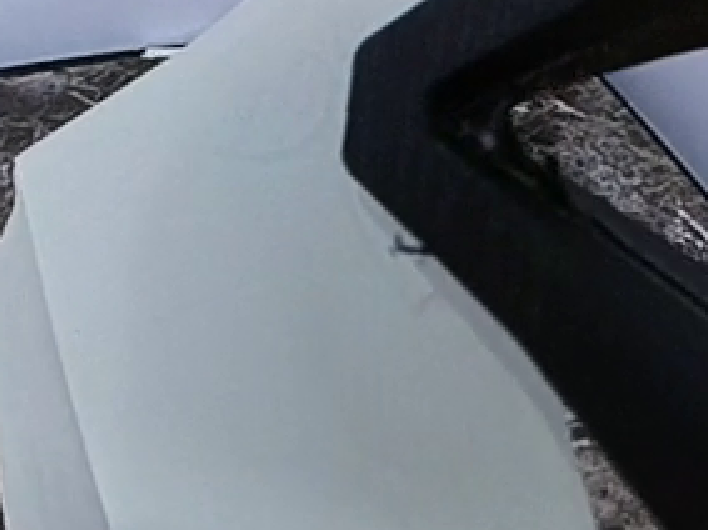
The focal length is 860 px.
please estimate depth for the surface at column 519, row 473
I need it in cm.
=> 8.4
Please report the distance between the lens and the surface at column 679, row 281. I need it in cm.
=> 7.0
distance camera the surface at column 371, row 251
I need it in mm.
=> 98
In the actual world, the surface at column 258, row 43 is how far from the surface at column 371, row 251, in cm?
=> 3.7
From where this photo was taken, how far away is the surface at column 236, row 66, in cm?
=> 11.9
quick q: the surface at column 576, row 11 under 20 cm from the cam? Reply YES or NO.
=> YES
